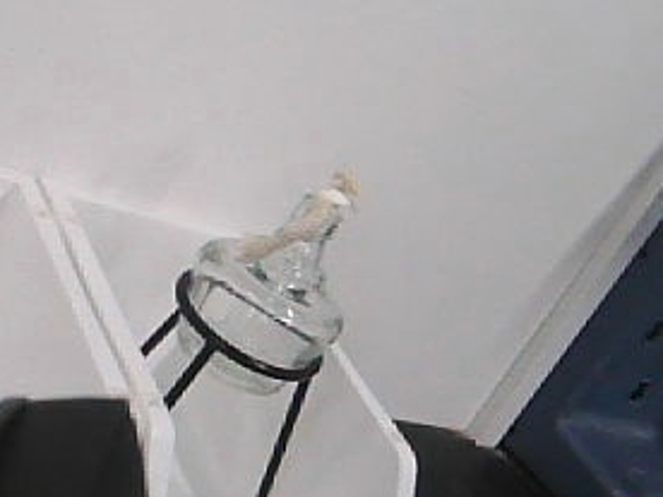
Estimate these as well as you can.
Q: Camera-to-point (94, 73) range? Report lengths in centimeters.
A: 60.5 cm
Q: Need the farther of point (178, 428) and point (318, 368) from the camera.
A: point (178, 428)
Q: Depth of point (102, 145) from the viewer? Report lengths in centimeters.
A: 63.2 cm
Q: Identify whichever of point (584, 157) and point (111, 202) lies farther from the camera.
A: point (584, 157)
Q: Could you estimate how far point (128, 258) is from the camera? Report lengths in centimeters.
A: 65.9 cm
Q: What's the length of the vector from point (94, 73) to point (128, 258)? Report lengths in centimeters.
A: 10.9 cm
